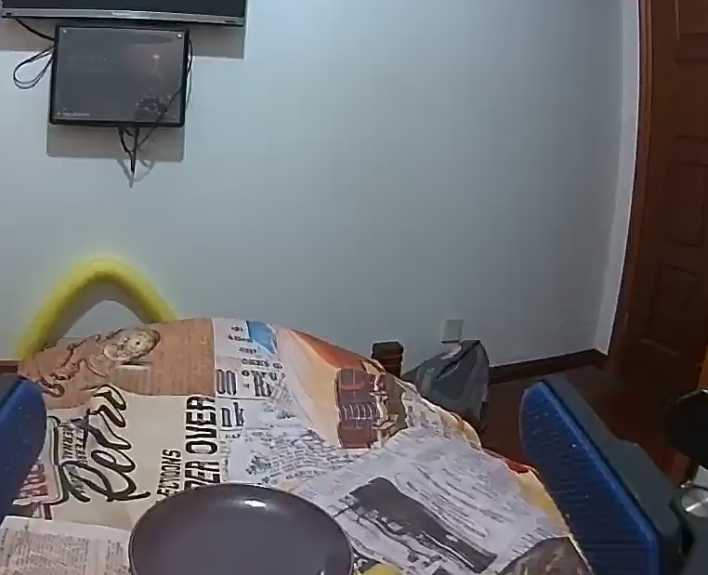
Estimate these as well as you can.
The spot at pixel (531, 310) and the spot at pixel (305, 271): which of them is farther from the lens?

The spot at pixel (531, 310).

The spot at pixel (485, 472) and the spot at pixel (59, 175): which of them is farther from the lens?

The spot at pixel (59, 175).

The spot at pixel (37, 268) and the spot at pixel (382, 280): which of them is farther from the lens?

The spot at pixel (382, 280).

